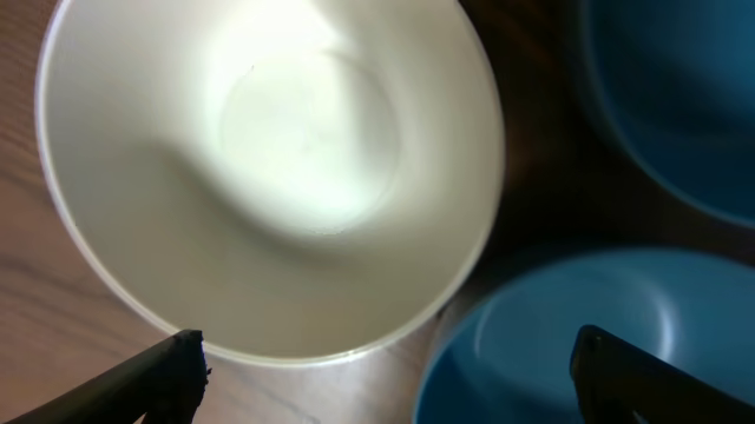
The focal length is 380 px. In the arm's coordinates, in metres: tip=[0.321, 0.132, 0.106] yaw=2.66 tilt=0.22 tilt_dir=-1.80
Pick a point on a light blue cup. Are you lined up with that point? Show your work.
Light blue cup: at (669, 298)
Spot straight below the gripper: (389, 227)
Offset right in the image ≈ 0.152 m
Offset up in the image ≈ -0.038 m
Image right, in the arm's axes = (cos(yaw), sin(yaw)) = (cos(2.66), sin(2.66)) = (-0.886, 0.463)
Image up, in the arm's axes = (-sin(yaw), cos(yaw)) = (-0.463, -0.886)
Move = offset right * image right + offset up * image up = 0.152 * (-0.886, 0.463) + (-0.038) * (-0.463, -0.886) = (-0.117, 0.104) m
Target = tip + move = (0.321, 0.132) + (-0.117, 0.104) = (0.204, 0.236) m
Distance to move = sqrt((-0.117)^2 + 0.104^2) = 0.157 m
Lined up (within 0.02 m)? 0.157 >= 0.02, so no
